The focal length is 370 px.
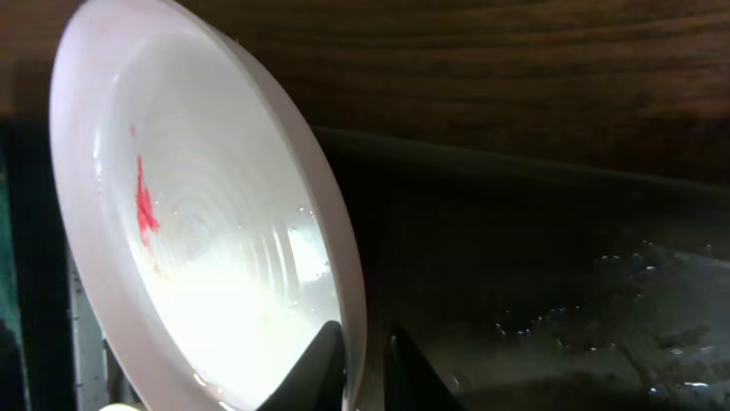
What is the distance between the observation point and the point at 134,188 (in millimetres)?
180

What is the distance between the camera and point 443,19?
10.1cm

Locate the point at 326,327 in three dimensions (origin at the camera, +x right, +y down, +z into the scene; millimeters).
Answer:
(-8, 29, 88)

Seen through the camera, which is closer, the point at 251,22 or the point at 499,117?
the point at 499,117

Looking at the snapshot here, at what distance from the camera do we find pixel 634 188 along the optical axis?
0.080 m

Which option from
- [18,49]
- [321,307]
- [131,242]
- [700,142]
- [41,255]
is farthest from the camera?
[18,49]

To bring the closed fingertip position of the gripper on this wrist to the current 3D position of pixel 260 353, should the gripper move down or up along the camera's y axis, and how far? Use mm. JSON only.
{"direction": "down", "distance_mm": 27}

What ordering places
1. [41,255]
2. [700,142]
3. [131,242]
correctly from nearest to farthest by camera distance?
[700,142]
[131,242]
[41,255]

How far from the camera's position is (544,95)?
3.49 inches

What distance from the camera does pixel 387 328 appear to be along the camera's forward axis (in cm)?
12.1

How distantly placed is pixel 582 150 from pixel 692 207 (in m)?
0.024

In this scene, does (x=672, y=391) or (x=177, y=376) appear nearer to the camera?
(x=672, y=391)

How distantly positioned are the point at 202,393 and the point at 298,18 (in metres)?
0.178

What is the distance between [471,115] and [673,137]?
1.70 inches

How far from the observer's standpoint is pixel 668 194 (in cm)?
7.7

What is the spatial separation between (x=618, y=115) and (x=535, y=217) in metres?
0.029

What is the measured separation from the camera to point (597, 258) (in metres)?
0.085

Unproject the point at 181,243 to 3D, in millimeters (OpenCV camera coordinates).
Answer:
(-83, 18, 170)

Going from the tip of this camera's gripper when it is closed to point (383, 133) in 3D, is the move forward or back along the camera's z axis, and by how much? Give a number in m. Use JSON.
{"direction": "forward", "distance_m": 0.020}

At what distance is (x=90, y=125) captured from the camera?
0.172 m

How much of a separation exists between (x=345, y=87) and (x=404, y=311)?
0.074m

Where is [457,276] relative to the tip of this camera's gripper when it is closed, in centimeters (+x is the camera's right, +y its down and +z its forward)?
(2.8, -1.4, 1.0)

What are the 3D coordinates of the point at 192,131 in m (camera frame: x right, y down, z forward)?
(-0.066, -0.028, 0.144)

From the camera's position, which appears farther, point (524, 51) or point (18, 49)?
point (18, 49)

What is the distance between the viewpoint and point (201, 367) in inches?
7.22

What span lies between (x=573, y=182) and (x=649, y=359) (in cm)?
4.3

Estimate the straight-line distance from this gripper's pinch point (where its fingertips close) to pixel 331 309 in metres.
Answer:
0.028
